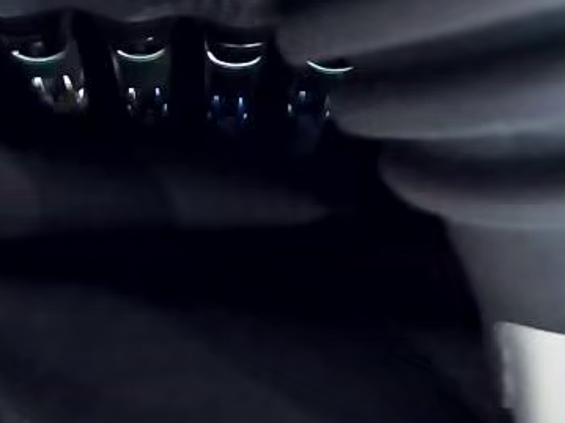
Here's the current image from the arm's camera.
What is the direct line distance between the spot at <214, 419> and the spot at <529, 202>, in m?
They're about 0.079 m apart.
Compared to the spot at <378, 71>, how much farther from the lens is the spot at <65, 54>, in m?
Roughly 0.029 m.
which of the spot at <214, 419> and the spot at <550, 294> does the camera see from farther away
the spot at <214, 419>
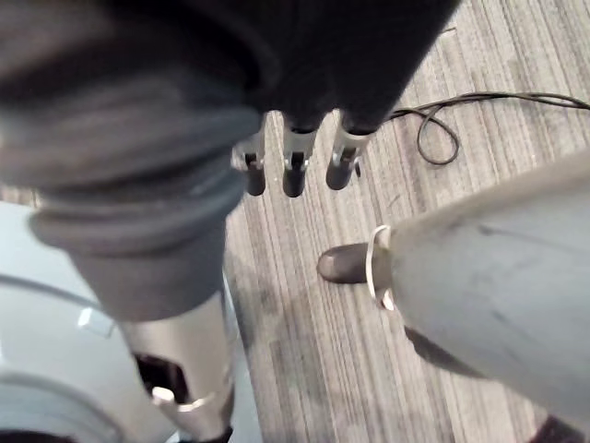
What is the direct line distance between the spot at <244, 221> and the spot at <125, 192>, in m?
They're about 0.535 m apart.
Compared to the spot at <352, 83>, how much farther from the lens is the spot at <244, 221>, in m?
Roughly 0.504 m.
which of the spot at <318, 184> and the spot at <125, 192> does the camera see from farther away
the spot at <318, 184>
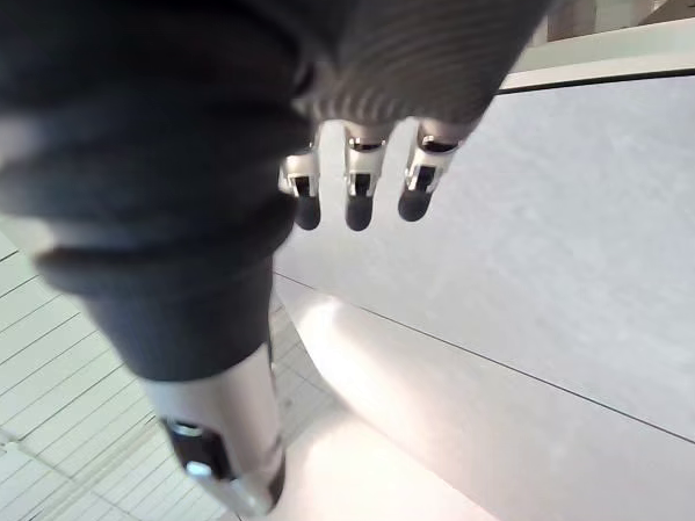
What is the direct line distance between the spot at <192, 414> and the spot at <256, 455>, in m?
They're about 0.020 m apart.
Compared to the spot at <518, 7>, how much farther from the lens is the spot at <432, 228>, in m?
Roughly 0.585 m.
